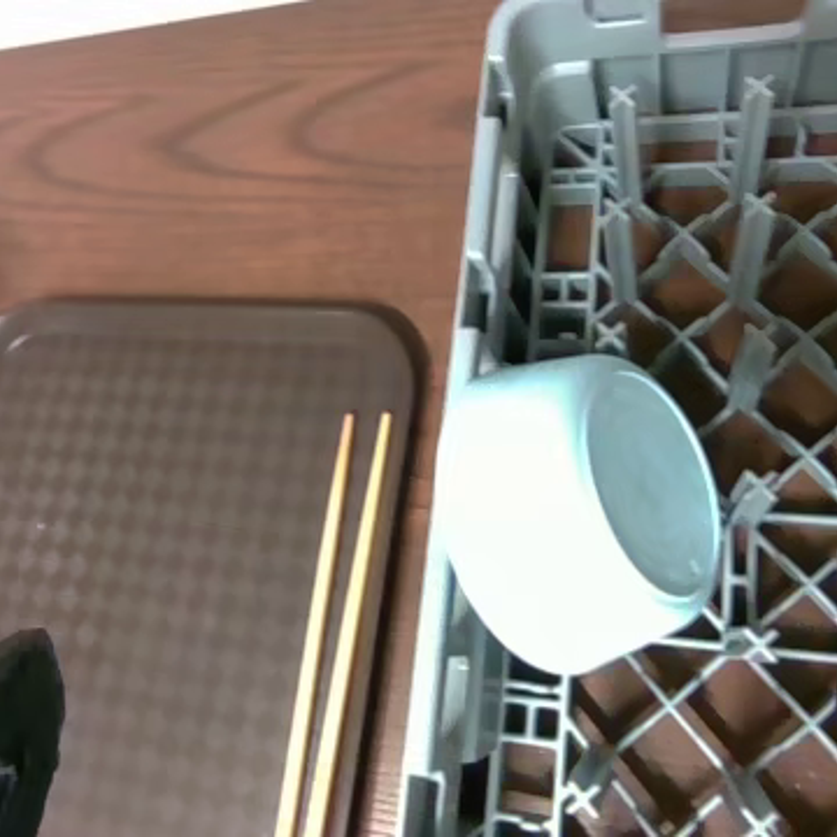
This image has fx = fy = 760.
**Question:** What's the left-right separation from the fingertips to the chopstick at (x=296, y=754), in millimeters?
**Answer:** Left by 77 mm.

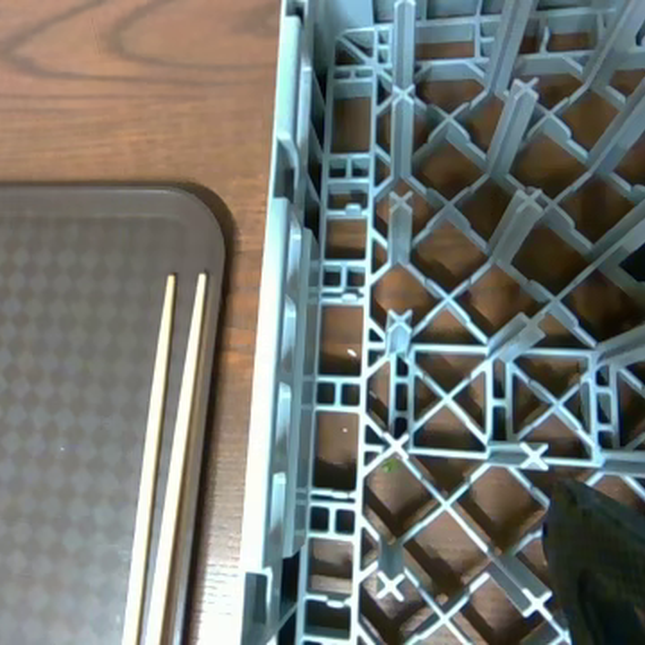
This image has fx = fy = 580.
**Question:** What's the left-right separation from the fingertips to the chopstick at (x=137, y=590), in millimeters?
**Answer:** Left by 70 mm.

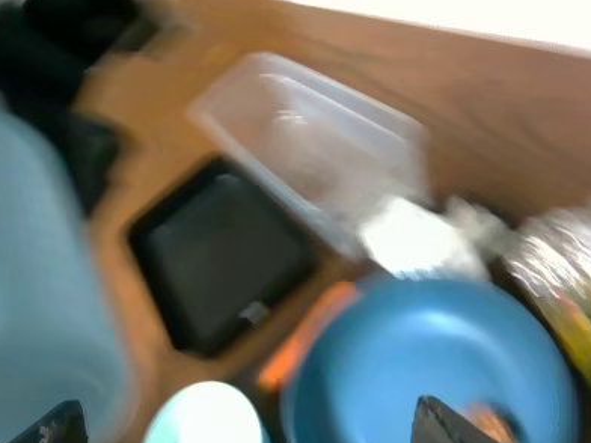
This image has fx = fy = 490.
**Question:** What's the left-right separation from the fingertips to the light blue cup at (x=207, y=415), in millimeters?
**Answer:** Left by 47 mm.

